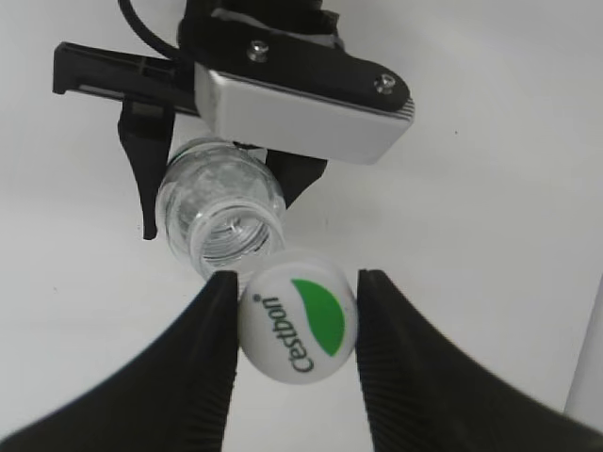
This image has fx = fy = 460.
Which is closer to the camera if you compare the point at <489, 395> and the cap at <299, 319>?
the point at <489, 395>

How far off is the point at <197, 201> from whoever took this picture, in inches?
7 in

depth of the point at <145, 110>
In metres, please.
0.21 m

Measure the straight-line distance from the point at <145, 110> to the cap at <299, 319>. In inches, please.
6 in

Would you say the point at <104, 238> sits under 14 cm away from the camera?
nope

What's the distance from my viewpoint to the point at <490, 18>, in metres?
0.34 m

